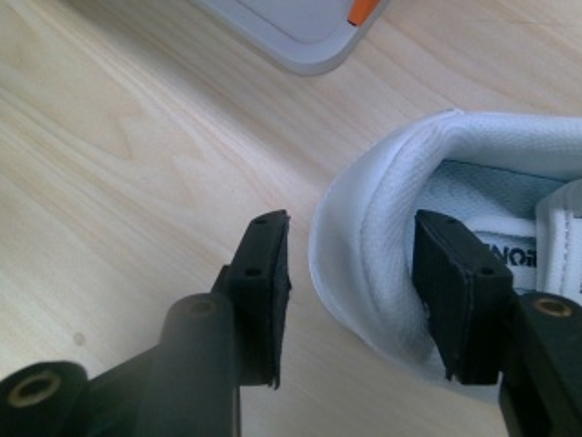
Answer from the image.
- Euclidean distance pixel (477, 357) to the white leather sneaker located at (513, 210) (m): 0.09
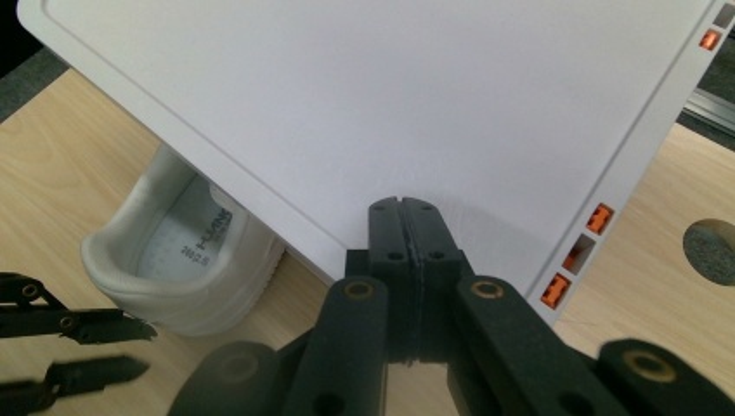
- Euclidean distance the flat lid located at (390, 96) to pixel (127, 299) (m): 0.16
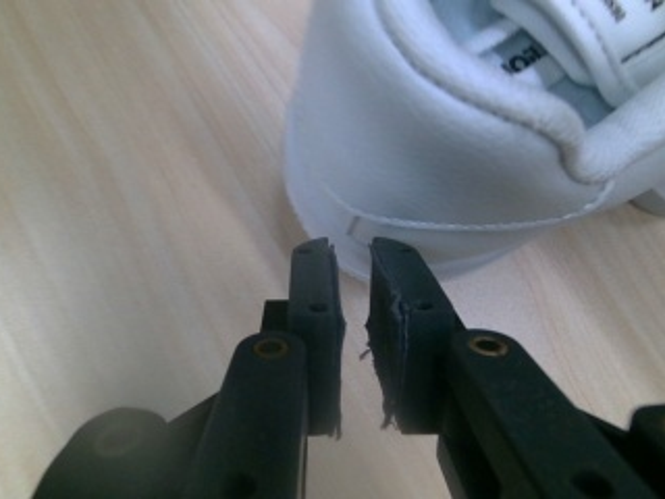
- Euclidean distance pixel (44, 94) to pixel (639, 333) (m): 0.25
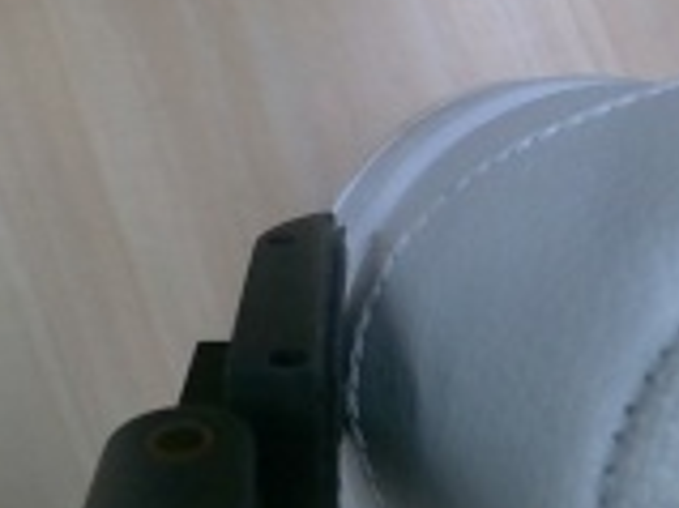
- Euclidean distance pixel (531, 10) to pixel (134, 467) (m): 0.17
